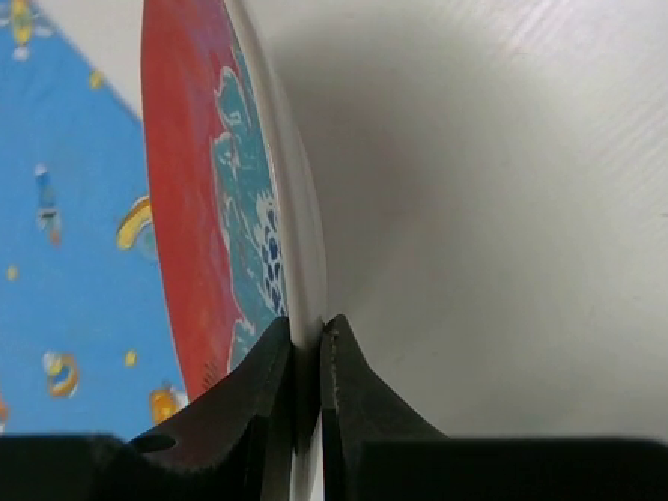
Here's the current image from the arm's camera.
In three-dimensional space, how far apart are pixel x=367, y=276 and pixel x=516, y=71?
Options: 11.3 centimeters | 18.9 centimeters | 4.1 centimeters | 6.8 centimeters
11.3 centimeters
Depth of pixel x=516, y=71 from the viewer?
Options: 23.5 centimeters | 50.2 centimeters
23.5 centimeters
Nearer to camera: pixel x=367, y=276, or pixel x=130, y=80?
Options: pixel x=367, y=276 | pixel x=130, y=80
pixel x=367, y=276
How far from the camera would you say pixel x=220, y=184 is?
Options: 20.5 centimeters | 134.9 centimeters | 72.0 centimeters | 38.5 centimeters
20.5 centimeters
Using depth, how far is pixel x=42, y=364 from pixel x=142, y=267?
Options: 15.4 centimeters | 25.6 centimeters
15.4 centimeters
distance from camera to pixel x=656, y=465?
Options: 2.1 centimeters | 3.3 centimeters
3.3 centimeters
